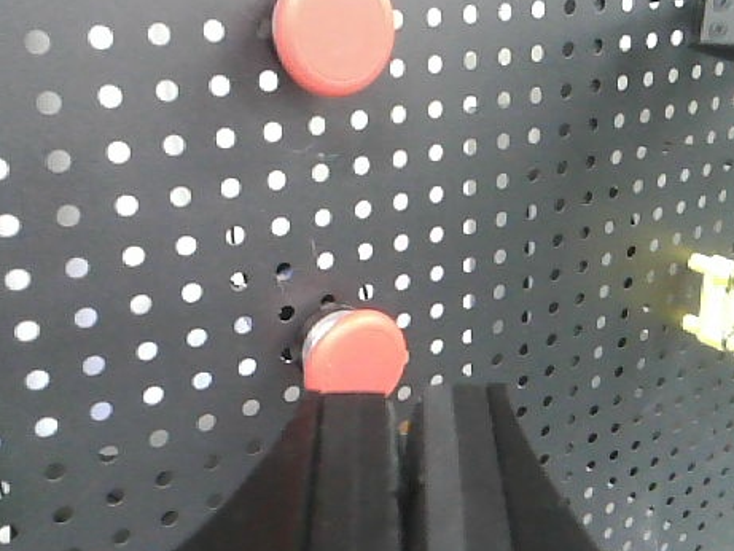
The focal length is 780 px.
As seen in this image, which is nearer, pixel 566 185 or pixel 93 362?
pixel 93 362

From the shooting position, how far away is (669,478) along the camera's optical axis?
17.12 inches

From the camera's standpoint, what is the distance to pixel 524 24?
0.287 m

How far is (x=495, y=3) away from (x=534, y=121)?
4.9 centimetres

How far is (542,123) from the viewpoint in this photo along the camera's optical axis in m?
0.306

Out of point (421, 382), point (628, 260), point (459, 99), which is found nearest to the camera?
point (459, 99)

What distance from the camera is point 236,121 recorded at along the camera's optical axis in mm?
243

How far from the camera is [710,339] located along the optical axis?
0.361 metres

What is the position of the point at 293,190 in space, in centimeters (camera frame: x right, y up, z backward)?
(-2.4, 2.8, -26.0)

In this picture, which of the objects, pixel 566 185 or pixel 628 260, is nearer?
pixel 566 185

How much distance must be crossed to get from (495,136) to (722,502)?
0.303 m

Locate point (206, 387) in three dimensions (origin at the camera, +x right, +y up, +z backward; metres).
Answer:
(-0.053, -0.037, -0.267)

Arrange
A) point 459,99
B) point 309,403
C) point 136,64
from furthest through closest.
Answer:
point 459,99, point 136,64, point 309,403

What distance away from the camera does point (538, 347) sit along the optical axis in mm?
344

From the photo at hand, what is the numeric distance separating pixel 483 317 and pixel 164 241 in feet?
0.449

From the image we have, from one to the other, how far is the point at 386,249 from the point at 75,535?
0.453 feet

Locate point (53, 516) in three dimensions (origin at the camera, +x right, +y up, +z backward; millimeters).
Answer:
(-97, -75, -255)

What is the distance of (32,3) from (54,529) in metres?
0.158

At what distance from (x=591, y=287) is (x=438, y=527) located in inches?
11.25

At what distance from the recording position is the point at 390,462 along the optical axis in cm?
9.3

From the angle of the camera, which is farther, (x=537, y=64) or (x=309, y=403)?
(x=537, y=64)

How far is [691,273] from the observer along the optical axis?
1.265 feet

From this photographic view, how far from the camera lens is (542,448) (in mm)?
363
